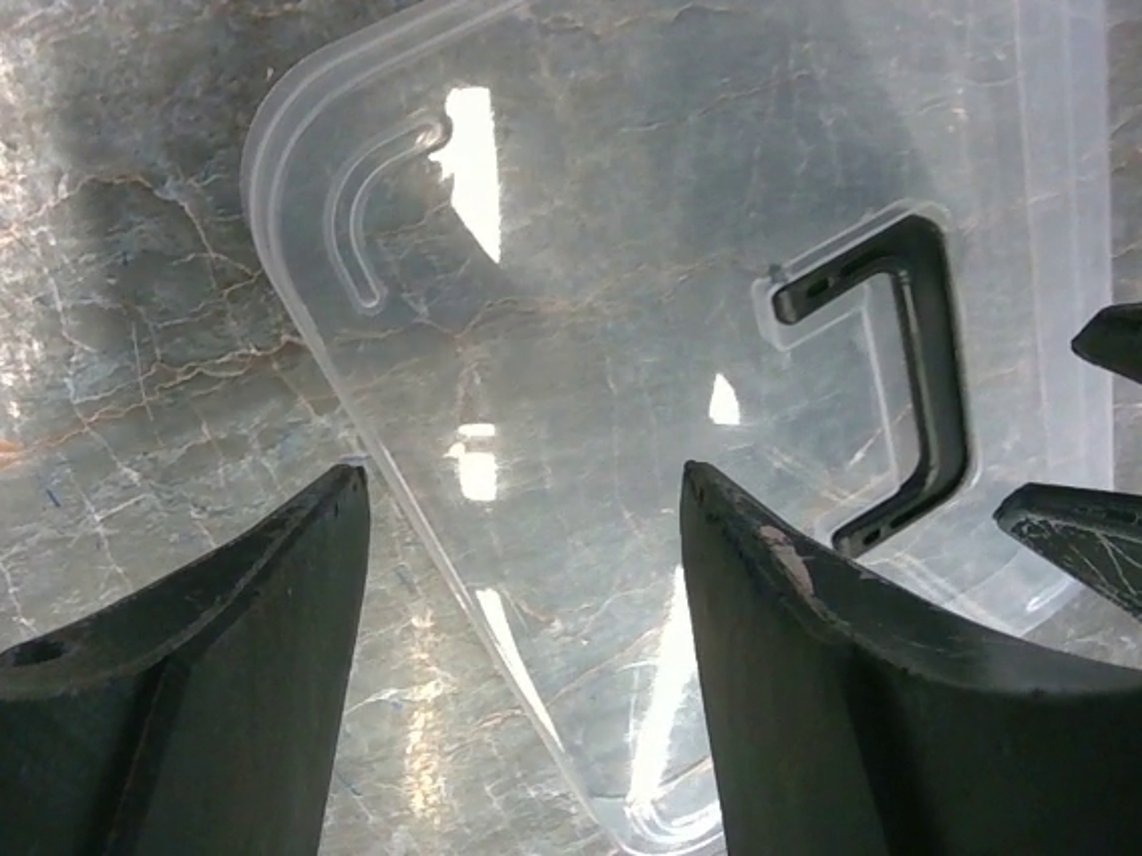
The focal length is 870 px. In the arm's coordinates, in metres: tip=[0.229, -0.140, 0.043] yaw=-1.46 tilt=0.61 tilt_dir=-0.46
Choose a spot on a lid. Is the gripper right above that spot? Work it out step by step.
Lid: pixel (676, 197)
Spot straight below the gripper: (462, 407)
Gap right in the picture ≈ 0.047 m
Gap up in the picture ≈ 0.040 m
Picture right, in the arm's axes = (cos(yaw), sin(yaw)) = (cos(-1.46), sin(-1.46)) = (0.111, -0.994)
Picture up, in the arm's axes = (-sin(yaw), cos(yaw)) = (0.994, 0.111)
Move = gap right * picture right + gap up * picture up = 0.047 * (0.111, -0.994) + 0.040 * (0.994, 0.111) = (0.045, -0.042) m
Target = tip + move = (0.229, -0.140) + (0.045, -0.042) = (0.274, -0.182) m
Length of the move = sqrt(0.045^2 + (-0.042)^2) = 0.062 m
Lined up (within 0.02 m)? 0.062 >= 0.02, so no
